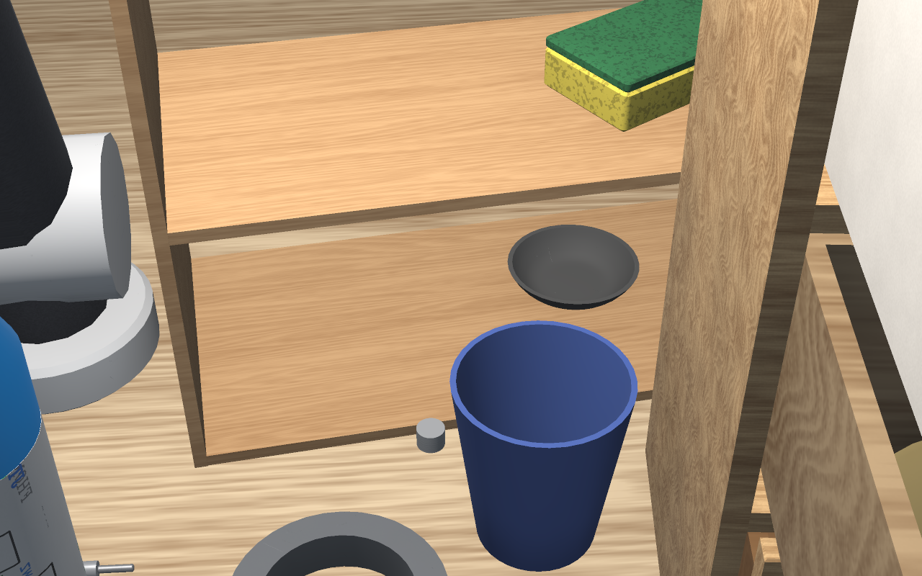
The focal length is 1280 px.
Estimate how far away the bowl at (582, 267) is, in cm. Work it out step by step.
Real span ~ 8.2 cm
Edge pixels: (508, 267), (638, 267)
Span in the image = 638 - 508 = 130 px
Distance from the camera = focal length * real span / span in the image = 1280 * 8.2 / 130 = 80.7 cm
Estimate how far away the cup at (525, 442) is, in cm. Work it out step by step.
Real span ~ 12.4 cm
Edge pixels: (491, 554), (562, 322)
Span in the image = sqrt((562 - 491)**2 + (554 - 322)**2) = 243 px
Distance from the camera = focal length * real span / span in the image = 1280 * 12.4 / 243 = 65.3 cm
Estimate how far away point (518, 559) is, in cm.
64.6
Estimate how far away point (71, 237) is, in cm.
68.6
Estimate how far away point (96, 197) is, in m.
0.686
